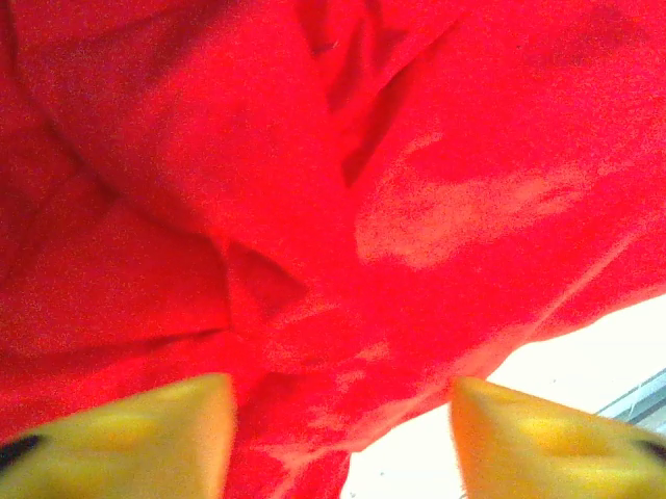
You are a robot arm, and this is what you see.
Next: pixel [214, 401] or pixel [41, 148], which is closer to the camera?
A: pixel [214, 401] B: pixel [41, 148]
A
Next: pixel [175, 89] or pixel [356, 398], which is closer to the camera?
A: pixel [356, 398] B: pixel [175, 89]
B
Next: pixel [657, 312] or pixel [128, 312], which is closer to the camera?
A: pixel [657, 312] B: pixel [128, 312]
B
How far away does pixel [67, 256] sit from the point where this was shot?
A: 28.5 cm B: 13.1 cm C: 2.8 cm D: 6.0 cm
B
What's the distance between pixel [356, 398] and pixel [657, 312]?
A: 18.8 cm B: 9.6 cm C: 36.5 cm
A
